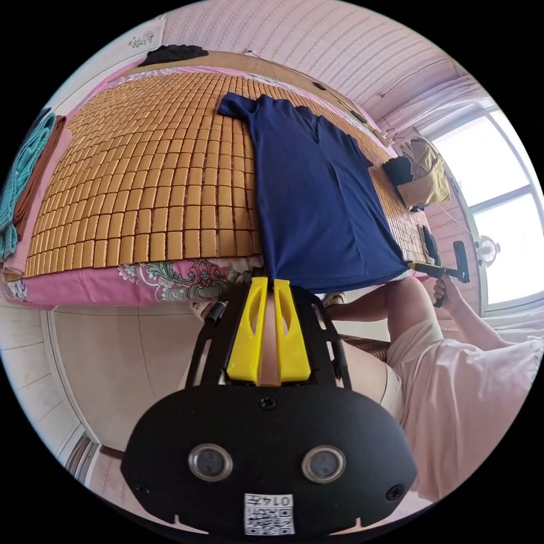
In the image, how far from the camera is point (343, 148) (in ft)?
1.488

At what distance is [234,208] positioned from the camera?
0.781 ft

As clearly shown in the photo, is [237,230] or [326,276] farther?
[326,276]

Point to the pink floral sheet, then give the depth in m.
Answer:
(170,280), 0.200 m

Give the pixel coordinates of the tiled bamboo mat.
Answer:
[141,187]

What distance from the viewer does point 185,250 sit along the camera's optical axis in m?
0.199

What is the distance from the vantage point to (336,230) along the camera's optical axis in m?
0.326

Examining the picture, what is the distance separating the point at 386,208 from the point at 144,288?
0.745 meters

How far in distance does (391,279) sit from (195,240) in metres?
0.563

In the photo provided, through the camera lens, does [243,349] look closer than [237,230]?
Yes

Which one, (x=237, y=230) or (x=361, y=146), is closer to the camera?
(x=237, y=230)

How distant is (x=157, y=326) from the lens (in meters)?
0.603

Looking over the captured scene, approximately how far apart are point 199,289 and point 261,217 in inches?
5.87

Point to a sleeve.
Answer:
(235,107)

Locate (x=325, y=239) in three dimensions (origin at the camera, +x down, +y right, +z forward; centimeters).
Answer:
(-7.5, 10.3, 31.0)

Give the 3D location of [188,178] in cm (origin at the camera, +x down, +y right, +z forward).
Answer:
(-16.3, -14.3, 21.3)

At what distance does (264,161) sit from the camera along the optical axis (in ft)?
0.919

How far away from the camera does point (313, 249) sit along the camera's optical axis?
29.5 centimetres

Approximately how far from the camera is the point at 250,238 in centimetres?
24.3

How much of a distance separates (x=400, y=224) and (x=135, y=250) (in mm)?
843
